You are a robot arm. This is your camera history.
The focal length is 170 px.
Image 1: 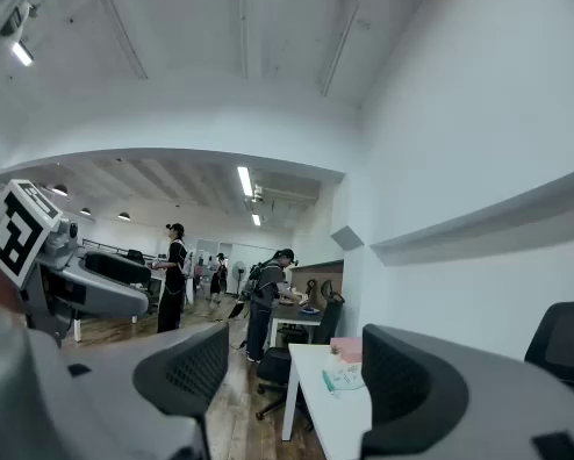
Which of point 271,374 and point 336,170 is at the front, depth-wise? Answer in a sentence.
When point 271,374 and point 336,170 are compared by distance to the camera, the closer is point 271,374.
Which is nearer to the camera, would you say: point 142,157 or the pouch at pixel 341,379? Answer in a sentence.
From the camera's viewpoint, the closer of point 142,157 and the pouch at pixel 341,379 is the pouch at pixel 341,379.
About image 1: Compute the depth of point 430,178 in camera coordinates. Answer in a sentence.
The estimated depth of point 430,178 from the camera is 70 centimeters.
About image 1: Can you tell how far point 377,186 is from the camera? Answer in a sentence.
The estimated depth of point 377,186 from the camera is 123 centimeters.
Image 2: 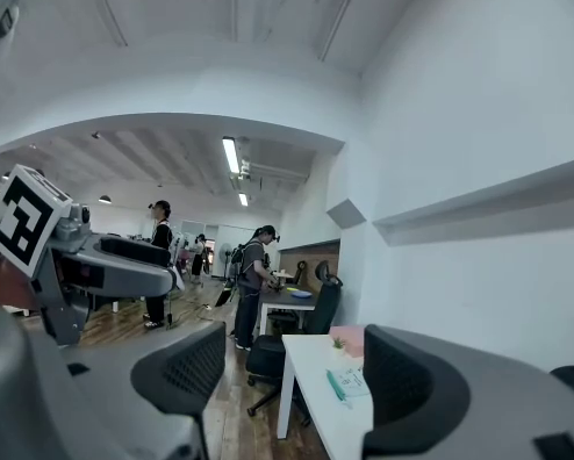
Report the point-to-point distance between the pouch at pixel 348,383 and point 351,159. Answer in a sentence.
From the pouch at pixel 348,383 to point 351,159 it is 128 centimeters.
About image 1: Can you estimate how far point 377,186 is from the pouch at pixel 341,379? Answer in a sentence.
In the real scene, the pouch at pixel 341,379 and point 377,186 are separated by 125 centimeters, point to point.
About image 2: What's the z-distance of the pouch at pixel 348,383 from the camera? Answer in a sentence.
In camera coordinates, the pouch at pixel 348,383 has a depth of 43 centimeters.
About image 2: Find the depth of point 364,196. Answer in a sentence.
Judging by eye, point 364,196 is 113 centimeters from the camera.
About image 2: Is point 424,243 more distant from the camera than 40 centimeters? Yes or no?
yes
